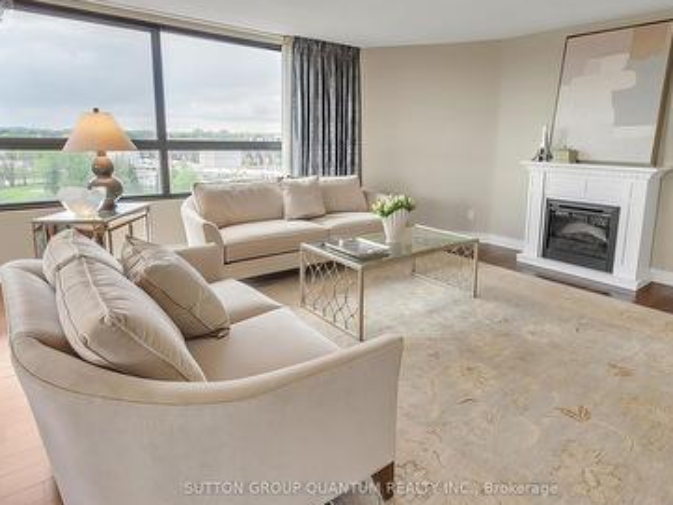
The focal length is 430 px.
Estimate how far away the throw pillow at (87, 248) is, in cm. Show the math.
Opposite edges: (41, 266), (122, 266)
Physical span ≈ 28.1 cm
Span in the image = 122 - 41 = 81 px
Depth = focal length · physical span / span in the image = 430 · 28.1 / 81 = 149.2 cm
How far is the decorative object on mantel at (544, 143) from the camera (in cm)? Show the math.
Opposite edges: (547, 125), (536, 161)
Physical span ≈ 38.6 cm
Span in the image = √((547 - 536)² + (161 - 125)²) = 38 px
Depth = focal length · physical span / span in the image = 430 · 38.6 / 38 = 436.8 cm
